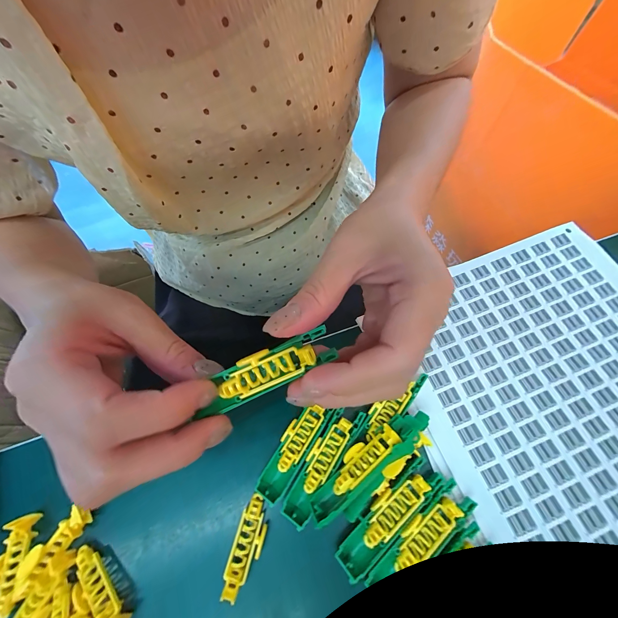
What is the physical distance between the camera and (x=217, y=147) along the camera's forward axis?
177 millimetres

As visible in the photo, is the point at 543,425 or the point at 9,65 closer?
the point at 9,65

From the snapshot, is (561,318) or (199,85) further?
(561,318)

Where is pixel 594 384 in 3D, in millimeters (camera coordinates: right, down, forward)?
(206, 54, 188)

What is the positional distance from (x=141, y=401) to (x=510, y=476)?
0.720ft

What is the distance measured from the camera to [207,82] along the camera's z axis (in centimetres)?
14.4

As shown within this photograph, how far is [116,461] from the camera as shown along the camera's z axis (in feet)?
0.327

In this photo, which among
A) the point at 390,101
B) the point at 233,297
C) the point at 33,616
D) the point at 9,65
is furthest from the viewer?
the point at 233,297

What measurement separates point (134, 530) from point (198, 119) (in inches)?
10.35

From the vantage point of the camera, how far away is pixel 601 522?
157mm

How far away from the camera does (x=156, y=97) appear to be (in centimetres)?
14.3

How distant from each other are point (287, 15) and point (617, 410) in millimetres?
316

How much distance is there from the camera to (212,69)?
0.458ft

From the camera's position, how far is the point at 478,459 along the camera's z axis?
0.572 ft

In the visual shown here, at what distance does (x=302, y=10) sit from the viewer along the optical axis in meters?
0.130

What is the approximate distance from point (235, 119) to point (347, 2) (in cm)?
8.1

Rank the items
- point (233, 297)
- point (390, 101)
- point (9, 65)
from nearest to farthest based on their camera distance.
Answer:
point (9, 65) → point (390, 101) → point (233, 297)

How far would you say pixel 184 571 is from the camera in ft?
0.529

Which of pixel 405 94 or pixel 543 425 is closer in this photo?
pixel 543 425

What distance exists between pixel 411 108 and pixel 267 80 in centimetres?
13.6

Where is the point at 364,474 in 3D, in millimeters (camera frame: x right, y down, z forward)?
(33, 98, 154)

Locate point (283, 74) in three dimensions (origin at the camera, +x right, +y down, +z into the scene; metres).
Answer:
(-0.015, -0.133, 0.148)

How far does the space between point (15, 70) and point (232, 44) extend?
0.096 meters
